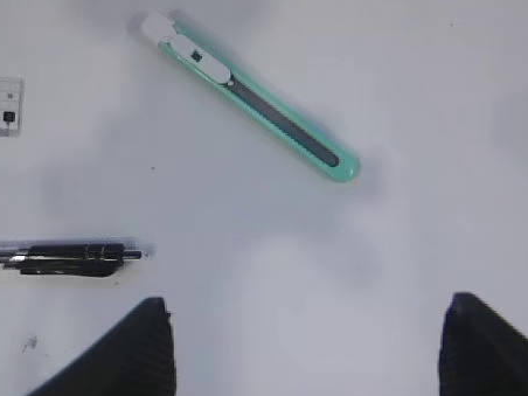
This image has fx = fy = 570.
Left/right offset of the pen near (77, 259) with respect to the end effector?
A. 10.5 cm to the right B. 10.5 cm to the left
B.
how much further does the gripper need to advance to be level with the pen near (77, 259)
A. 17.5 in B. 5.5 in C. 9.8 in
B.
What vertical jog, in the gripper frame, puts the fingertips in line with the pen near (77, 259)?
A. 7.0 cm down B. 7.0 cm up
A.
